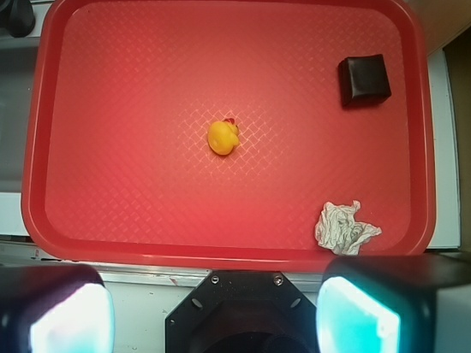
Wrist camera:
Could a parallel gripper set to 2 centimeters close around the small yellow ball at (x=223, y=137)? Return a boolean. false
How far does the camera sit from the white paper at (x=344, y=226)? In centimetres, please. Looks like 26 centimeters.
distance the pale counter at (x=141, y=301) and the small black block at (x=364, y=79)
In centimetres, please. ~32 centimeters
